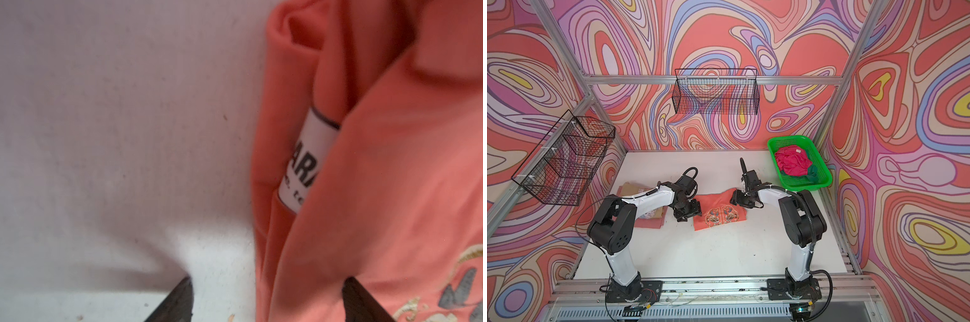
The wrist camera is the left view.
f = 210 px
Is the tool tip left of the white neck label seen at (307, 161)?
Yes.
